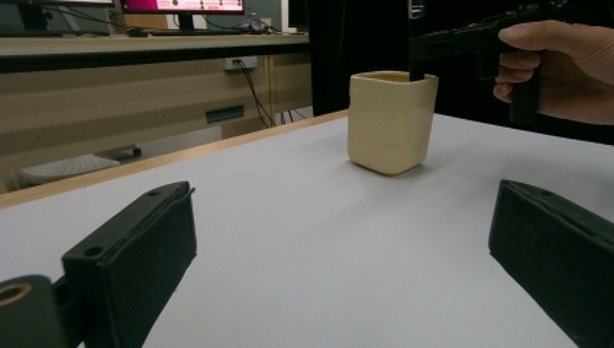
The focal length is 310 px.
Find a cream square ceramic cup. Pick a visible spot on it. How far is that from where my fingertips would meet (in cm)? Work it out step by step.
Where the fingertips would meet: at (336, 192), depth ≈ 11.2 cm
Cream square ceramic cup: at (391, 102), depth ≈ 32.7 cm
Forward = object depth − fingertip depth = 32.7 − 11.2 = 21.5 cm
Right of the fingertips ≈ 7.9 cm
Down from the fingertips ≈ -8.1 cm
Distance = √(forward² + right² + down²) = √(21.5² + 7.9² + (-8.1)²) = 24.3 cm
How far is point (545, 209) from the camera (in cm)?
7.3
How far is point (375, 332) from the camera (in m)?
0.178
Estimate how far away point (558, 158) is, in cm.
41.8
